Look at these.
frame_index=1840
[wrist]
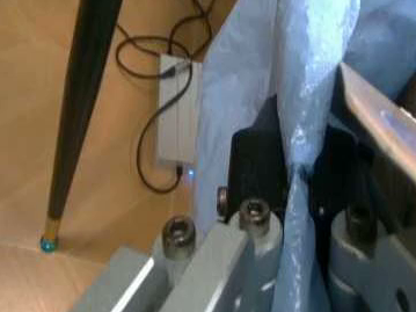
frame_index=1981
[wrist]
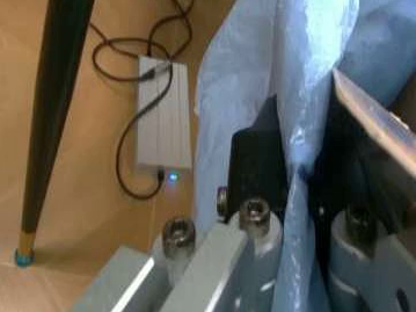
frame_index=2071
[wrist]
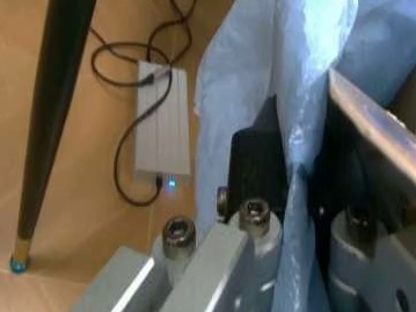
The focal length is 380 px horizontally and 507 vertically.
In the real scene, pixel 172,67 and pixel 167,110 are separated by 10.7 centimeters, point to point.
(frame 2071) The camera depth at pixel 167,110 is 95.8 centimeters.
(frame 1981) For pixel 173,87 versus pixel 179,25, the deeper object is pixel 179,25.
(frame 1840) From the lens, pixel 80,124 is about 55.4 centimeters away.
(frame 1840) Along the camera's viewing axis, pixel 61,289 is 78.1 centimeters out.
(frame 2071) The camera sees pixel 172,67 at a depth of 101.4 centimeters.
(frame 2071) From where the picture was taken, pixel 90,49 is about 100.0 centimeters away.
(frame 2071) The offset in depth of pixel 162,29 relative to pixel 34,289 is 36.1 centimeters.
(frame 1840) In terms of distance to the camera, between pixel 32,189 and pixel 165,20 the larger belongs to pixel 165,20.
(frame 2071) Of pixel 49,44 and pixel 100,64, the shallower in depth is pixel 49,44.
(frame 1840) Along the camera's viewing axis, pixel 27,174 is 84.5 centimeters out.
